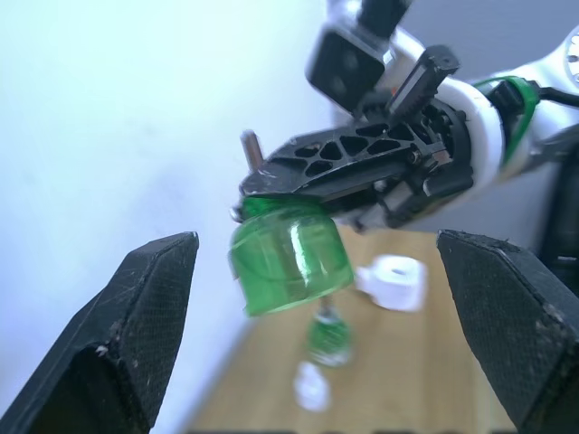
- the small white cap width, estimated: 3.5cm
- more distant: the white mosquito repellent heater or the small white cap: the white mosquito repellent heater
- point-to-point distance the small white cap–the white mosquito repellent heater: 15.7cm
